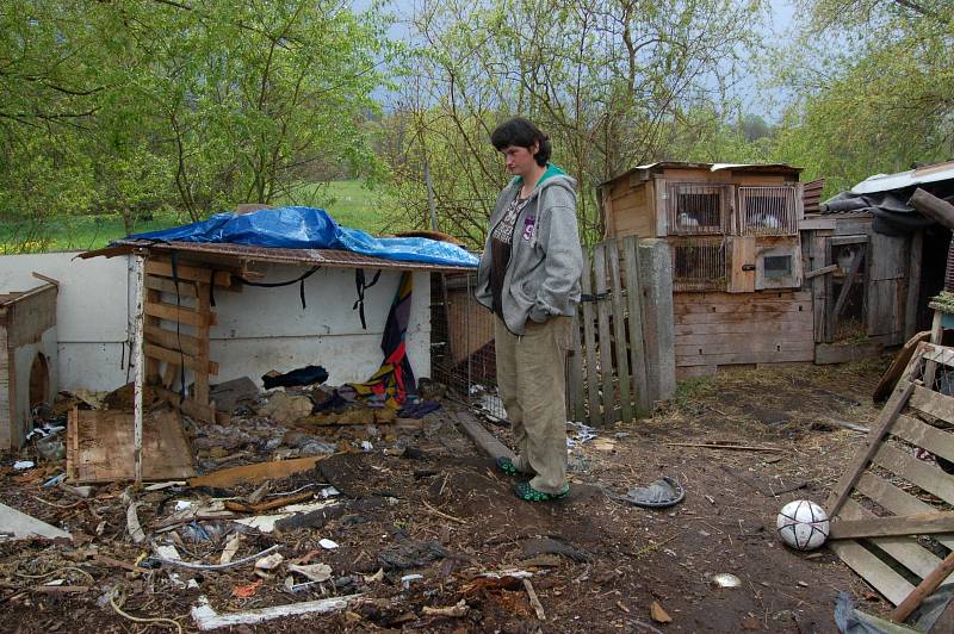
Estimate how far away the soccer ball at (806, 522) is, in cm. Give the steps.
Endpoints: (775, 525), (830, 525)
Physical span ≈ 29.2 cm
Apparent span = 830 - 775 = 55 px
Focal length ≈ 680 px
Depth = focal length * physical span / apparent span = 680 * 29.2 / 55 = 361.0 cm
